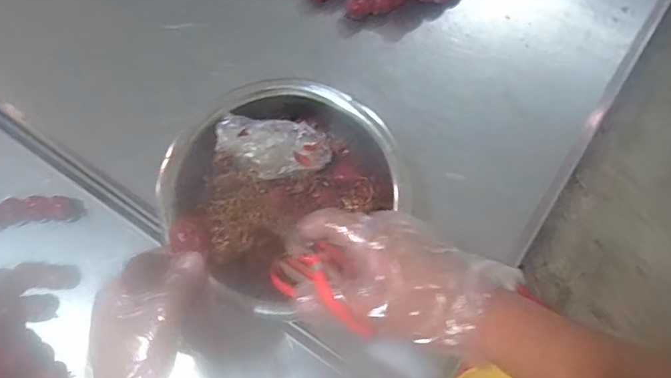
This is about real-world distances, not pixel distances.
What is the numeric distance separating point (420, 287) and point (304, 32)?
1.734ft

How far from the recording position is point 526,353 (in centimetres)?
38.5

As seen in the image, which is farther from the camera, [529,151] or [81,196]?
[529,151]

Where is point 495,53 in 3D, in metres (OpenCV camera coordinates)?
(0.246, -0.210, 0.814)

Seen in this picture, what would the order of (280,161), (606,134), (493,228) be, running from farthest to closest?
(606,134), (493,228), (280,161)

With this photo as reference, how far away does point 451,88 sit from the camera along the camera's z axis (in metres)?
0.788

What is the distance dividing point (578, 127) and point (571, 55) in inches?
4.93

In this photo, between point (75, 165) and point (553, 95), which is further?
point (553, 95)

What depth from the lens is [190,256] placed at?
422 millimetres

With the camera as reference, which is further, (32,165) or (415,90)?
(415,90)

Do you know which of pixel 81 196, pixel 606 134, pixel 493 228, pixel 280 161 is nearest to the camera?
pixel 280 161

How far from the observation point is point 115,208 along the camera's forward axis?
2.127 feet

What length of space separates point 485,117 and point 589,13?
0.252 m

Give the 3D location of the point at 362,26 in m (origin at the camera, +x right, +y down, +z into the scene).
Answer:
(0.040, -0.255, 0.804)

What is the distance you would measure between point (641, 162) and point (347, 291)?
1.688 meters

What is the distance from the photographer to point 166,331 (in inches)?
15.63

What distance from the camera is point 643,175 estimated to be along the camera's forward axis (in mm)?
1765

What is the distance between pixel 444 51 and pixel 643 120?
126.5cm

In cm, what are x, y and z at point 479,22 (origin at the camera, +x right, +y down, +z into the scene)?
(22.6, -26.4, 83.2)

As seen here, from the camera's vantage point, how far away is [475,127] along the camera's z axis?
771 mm

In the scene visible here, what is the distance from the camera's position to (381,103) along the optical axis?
2.535ft

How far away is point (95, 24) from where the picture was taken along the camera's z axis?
2.683 feet

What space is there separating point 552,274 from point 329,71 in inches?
41.43
